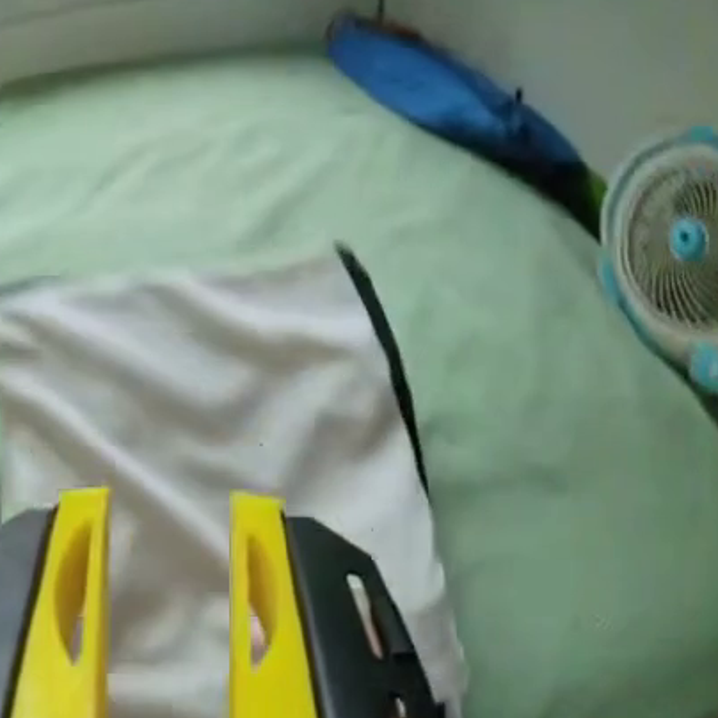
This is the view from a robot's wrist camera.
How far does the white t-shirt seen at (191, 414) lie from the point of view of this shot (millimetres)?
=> 258 mm.
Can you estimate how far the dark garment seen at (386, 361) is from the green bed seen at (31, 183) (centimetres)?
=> 64.5 cm.
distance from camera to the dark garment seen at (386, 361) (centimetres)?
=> 31.4 cm.
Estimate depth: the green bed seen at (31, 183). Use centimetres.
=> 63.5 cm.
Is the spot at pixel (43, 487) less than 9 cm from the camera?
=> No.
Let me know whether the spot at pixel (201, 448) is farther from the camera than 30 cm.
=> No.
